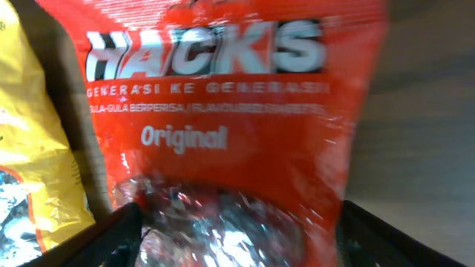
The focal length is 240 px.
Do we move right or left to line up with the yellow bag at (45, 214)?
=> Left.
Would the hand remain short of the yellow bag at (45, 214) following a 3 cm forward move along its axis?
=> No.
